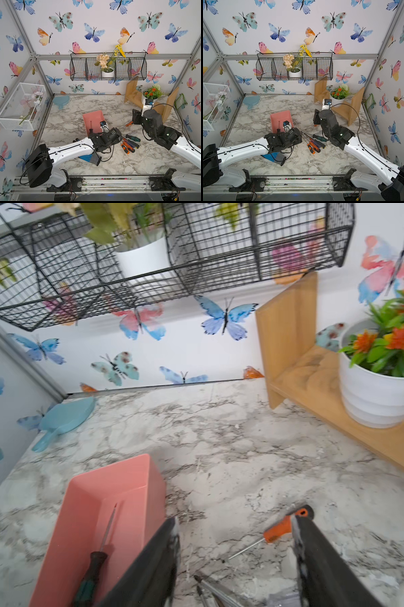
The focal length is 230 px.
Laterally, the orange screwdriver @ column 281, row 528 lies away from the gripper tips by 7.5 centimeters to the right.
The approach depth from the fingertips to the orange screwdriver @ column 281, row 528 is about 16.4 centimeters.
